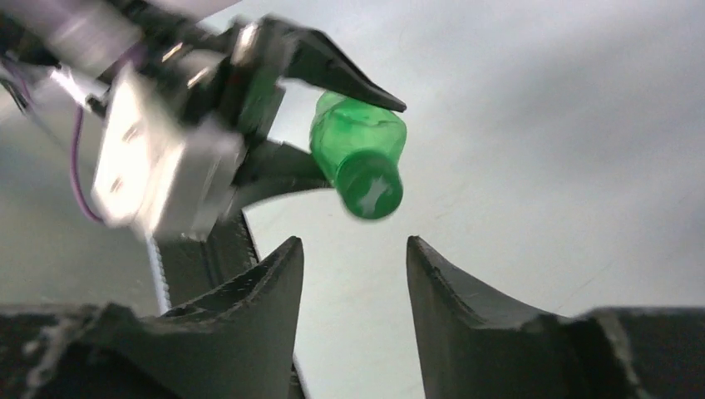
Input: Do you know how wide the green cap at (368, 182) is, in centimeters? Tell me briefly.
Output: About 2.8 cm across.
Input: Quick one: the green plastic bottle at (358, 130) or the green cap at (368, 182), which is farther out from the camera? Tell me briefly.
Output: The green plastic bottle is the more distant one.
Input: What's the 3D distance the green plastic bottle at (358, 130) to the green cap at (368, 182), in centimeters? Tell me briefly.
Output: Approximately 4.6 cm.
